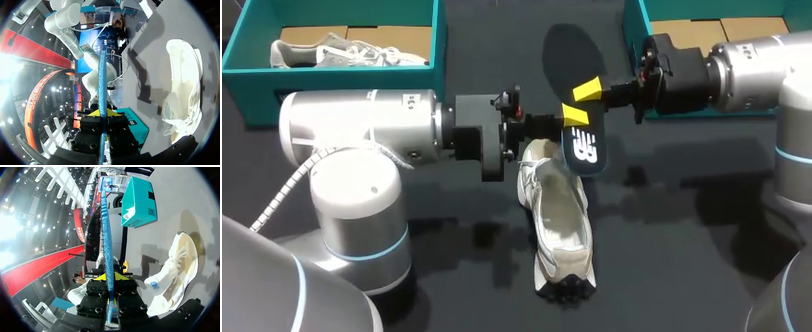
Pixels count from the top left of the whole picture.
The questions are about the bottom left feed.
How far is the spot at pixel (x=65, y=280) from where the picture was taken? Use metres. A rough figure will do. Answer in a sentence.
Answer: I'd estimate 5.2 m.
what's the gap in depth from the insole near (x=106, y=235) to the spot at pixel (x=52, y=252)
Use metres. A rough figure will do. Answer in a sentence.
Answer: I'd say 4.2 m.
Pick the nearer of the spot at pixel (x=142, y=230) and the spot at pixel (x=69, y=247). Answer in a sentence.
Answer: That would be the spot at pixel (x=142, y=230).
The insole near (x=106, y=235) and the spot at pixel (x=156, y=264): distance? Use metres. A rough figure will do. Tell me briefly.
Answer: roughly 0.4 m
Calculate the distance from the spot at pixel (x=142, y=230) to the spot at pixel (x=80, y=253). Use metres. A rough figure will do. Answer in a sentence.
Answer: My estimate is 6.8 m.
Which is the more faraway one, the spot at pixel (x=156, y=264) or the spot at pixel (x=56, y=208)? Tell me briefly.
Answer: The spot at pixel (x=56, y=208), by depth.
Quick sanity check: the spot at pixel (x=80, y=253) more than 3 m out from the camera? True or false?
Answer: True
